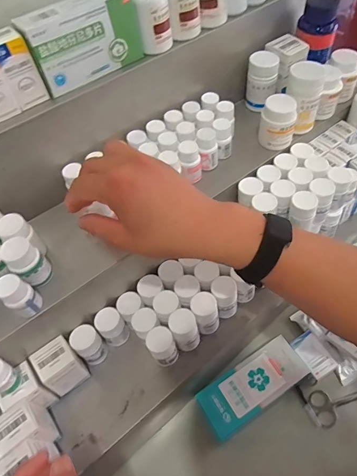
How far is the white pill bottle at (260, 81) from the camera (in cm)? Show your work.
Endpoints: (265, 50), (258, 112)
Physical size ≈ 9.4 cm
Apparent size = √((265 - 258)² + (112 - 50)²) = 62 px
Focal length ≈ 340 px
Distance = focal length × physical size / apparent size = 340 × 9.4 / 62 = 51.5 cm
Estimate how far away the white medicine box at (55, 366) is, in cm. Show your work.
Endpoints: (43, 346), (73, 389)
Physical size ≈ 6.4 cm
Apparent size = √((73 - 43)² + (389 - 346)²) = 52 px
Distance = focal length × physical size / apparent size = 340 × 6.4 / 52 = 41.8 cm
